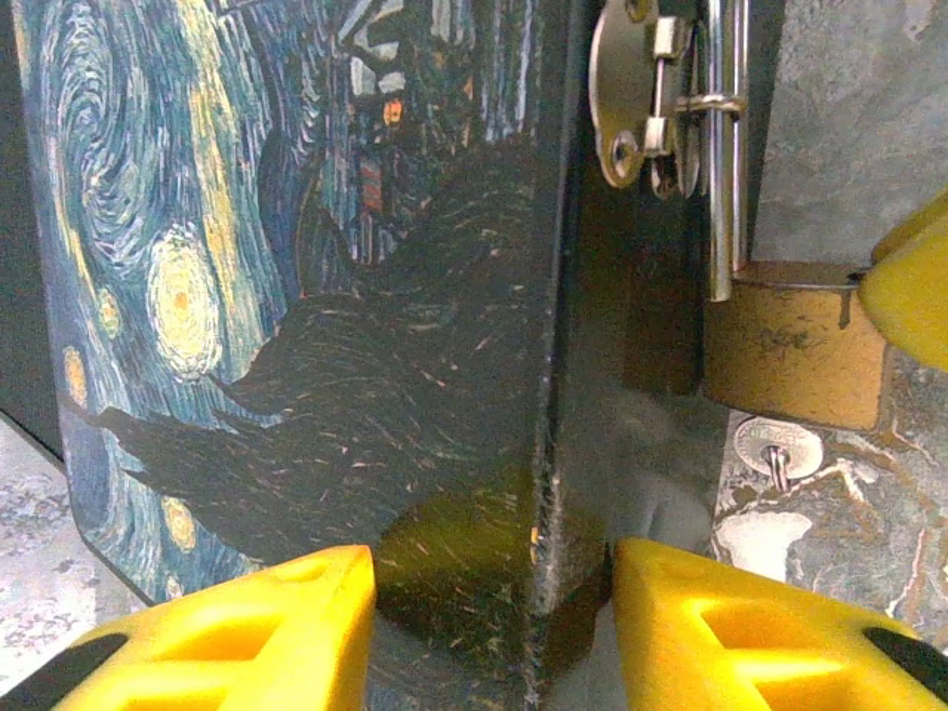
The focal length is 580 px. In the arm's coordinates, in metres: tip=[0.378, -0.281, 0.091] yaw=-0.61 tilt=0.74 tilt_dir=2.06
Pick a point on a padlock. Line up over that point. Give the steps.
Padlock: at (791, 348)
Where the gripper would land: (489, 575)
Error right in the picture ≈ 0.034 m
Error up in the picture ≈ 0.036 m
Picture right, in the arm's axes = (cos(yaw), sin(yaw)) = (cos(-0.61), sin(-0.61)) = (0.820, -0.573)
Picture up, in the arm's axes = (-sin(yaw), cos(yaw)) = (0.573, 0.820)
Move = error right × picture right + error up × picture up = 0.034 × (0.820, -0.573) + 0.036 × (0.573, 0.820) = (0.049, 0.010) m
New position = tip + move = (0.378, -0.281) + (0.049, 0.010) = (0.427, -0.271) m
Distance to move = √(0.049² + 0.010²) = 0.050 m
Already lined up (within 0.02 m)? 0.050 ≥ 0.02, so no
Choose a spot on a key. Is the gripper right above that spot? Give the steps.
Key: at (775, 448)
Where the gripper would land: (489, 575)
Error right in the picture ≈ 0.025 m
Error up in the picture ≈ 0.009 m
Picture right, in the arm's axes = (cos(yaw), sin(yaw)) = (cos(-0.61), sin(-0.61)) = (0.820, -0.573)
Picture up, in the arm's axes = (-sin(yaw), cos(yaw)) = (0.573, 0.820)
Move = error right × picture right + error up × picture up = 0.025 × (0.820, -0.573) + 0.009 × (0.573, 0.820) = (0.026, -0.007) m
New position = tip + move = (0.378, -0.281) + (0.026, -0.007) = (0.404, -0.288) m
Distance to move = √(0.026² + (-0.007)²) = 0.027 m
Lined up (within 0.02 m)? 0.027 ≥ 0.02, so no
